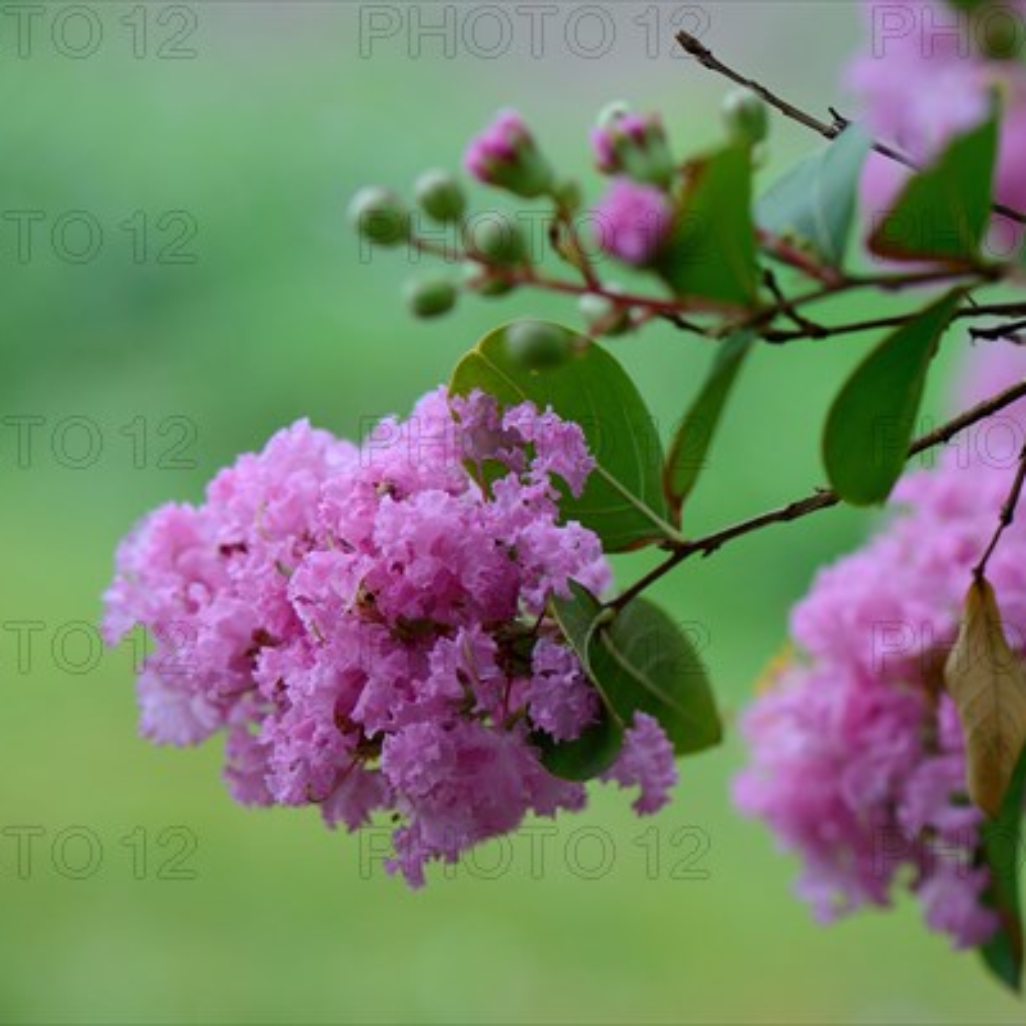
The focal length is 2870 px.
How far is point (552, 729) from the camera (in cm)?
54.3
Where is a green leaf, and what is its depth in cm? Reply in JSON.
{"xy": [1006, 873], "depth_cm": 67.5}
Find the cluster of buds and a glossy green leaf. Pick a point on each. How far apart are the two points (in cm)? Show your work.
Cluster of buds: at (534, 178), depth ≈ 48.8 cm
Glossy green leaf: at (604, 429), depth ≈ 56.6 cm
Difference across the image ≈ 4.2 cm
Depth difference = 56.6 - 48.8 = 7.8 cm
Straight-line distance = √(difference across the image² + depth difference²) = √(4.2² + 7.8²) = 8.9 cm
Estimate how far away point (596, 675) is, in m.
0.550
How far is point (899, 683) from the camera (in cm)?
68.7
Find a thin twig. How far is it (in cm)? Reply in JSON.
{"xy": [932, 439], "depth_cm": 52.0}
